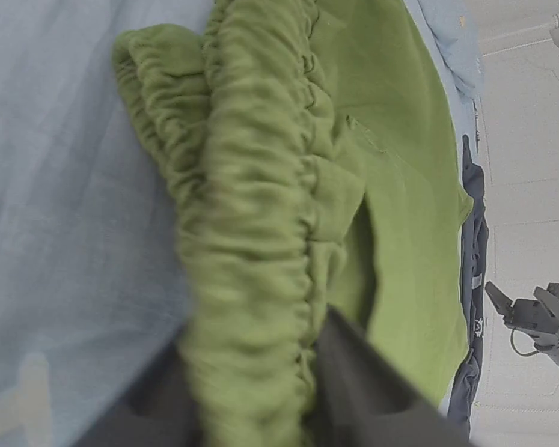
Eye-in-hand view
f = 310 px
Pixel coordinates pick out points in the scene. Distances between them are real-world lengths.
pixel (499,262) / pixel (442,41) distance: 69cm
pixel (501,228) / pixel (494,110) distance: 43cm
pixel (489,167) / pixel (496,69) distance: 40cm
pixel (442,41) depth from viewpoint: 52cm
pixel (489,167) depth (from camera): 93cm
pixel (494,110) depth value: 94cm
